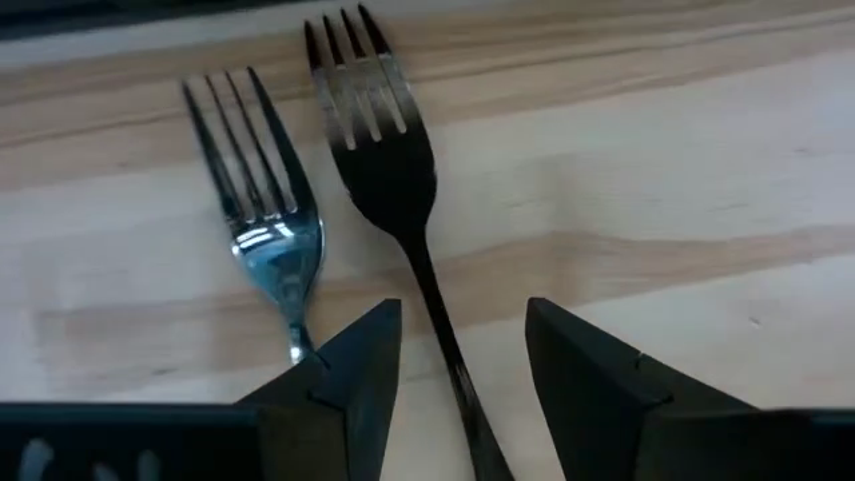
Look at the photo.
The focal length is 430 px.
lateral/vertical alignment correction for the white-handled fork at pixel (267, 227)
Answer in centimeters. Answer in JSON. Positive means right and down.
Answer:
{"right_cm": -5.3, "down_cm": -2.1}
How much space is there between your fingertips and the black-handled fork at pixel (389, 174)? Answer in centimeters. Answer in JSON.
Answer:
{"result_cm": 4.2}
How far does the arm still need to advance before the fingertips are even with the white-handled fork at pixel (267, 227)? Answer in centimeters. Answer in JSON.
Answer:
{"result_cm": 1.1}
